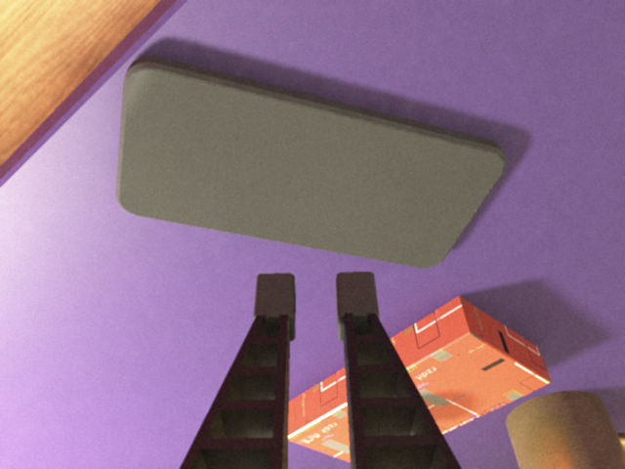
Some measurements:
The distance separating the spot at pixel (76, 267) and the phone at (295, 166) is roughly 0.128 m.
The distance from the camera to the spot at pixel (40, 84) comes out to 0.917 m.
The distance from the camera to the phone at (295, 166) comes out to 0.223 m.
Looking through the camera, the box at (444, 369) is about 0.303 m away.
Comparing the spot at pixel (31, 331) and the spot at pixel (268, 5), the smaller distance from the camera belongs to the spot at pixel (268, 5).
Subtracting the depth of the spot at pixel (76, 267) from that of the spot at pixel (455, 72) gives -0.066 m.
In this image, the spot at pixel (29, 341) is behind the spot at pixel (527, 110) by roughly 0.094 m.
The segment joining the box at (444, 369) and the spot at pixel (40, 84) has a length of 0.874 m.
